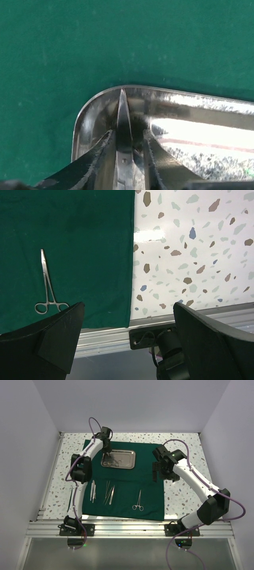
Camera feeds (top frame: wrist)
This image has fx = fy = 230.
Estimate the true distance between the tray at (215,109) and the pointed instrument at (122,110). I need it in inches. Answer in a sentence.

My estimate is 2.4 inches.

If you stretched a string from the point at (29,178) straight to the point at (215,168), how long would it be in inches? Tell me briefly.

~5.1 inches

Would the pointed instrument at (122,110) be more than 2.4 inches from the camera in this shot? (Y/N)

Y

